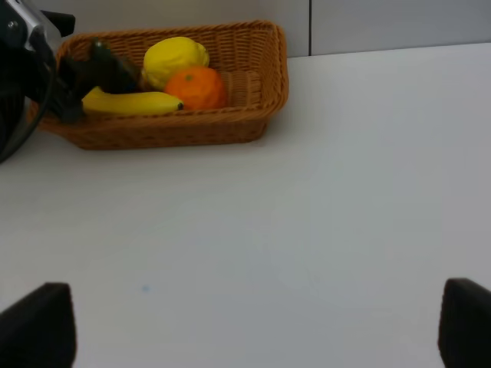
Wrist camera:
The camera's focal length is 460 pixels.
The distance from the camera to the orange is 20.9 inches.
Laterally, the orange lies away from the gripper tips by 2.3 inches left.
